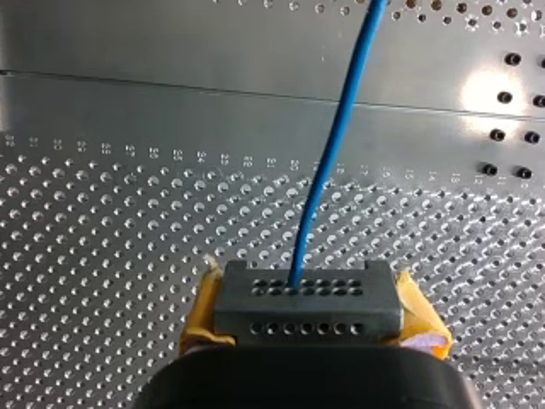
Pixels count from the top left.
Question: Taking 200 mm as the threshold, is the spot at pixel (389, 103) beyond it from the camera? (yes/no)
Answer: yes

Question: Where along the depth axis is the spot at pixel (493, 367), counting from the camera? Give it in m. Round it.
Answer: 0.49 m

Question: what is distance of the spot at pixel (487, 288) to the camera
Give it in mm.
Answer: 465 mm

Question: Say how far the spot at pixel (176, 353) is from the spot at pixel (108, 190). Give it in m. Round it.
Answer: 0.17 m

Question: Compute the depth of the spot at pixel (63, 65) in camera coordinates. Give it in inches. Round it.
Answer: 17 in

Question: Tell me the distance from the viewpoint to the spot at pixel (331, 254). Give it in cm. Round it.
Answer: 46 cm

